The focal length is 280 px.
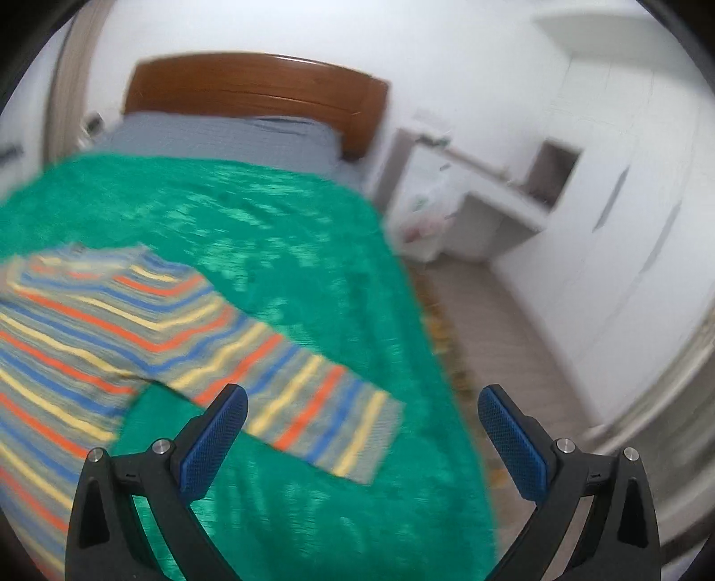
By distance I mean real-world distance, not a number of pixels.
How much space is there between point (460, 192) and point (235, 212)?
4.483 feet

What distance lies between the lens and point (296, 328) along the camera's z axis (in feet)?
1.077

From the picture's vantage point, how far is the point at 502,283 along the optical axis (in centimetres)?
212.7

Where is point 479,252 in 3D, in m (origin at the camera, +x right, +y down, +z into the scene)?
(1.107, -0.487, 2.367)

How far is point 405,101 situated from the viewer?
147.9 centimetres

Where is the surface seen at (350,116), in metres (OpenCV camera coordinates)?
(-0.069, -1.171, 1.415)

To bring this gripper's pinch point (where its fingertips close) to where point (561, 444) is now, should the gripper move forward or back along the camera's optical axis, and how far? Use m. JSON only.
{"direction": "back", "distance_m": 0.072}

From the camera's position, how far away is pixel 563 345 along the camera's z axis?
4.714ft

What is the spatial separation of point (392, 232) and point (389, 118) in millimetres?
843

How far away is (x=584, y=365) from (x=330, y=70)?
240.0cm

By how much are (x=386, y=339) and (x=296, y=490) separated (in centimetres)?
23.8

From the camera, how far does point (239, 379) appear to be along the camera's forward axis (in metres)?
0.250

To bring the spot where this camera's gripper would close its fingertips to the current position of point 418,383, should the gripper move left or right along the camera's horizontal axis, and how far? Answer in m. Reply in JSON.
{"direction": "right", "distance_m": 0.071}

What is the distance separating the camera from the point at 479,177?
1429 mm

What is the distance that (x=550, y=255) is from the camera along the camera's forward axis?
1635mm

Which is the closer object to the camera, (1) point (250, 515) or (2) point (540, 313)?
(1) point (250, 515)

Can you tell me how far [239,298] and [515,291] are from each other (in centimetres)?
214.9

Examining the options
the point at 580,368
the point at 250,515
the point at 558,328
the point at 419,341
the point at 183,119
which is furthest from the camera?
the point at 558,328

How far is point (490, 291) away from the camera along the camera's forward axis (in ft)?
6.581

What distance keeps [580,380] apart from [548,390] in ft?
0.874

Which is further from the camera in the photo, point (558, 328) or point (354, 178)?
point (558, 328)

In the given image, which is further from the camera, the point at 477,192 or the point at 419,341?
the point at 477,192

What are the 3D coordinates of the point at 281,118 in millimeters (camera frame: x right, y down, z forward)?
(-465, -1080, 1267)

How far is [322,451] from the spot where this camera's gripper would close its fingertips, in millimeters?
140

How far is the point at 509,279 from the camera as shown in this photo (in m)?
2.056

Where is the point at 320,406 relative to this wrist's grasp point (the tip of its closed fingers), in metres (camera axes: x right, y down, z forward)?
(-0.042, 0.064, 0.126)

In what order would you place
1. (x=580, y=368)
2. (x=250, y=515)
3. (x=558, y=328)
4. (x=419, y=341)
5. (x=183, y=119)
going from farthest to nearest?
1. (x=558, y=328)
2. (x=580, y=368)
3. (x=183, y=119)
4. (x=419, y=341)
5. (x=250, y=515)
